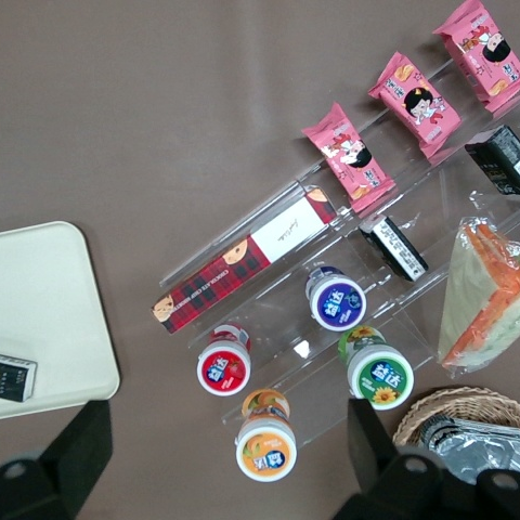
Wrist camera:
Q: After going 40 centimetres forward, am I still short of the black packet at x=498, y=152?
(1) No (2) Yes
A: (1)
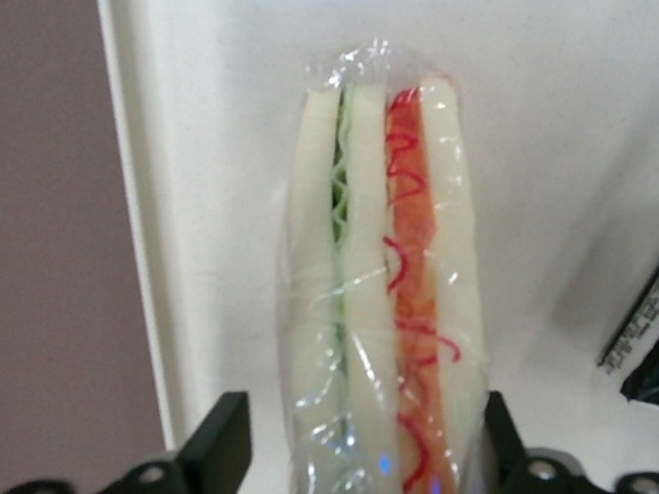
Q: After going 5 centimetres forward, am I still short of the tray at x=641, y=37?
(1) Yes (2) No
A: (2)
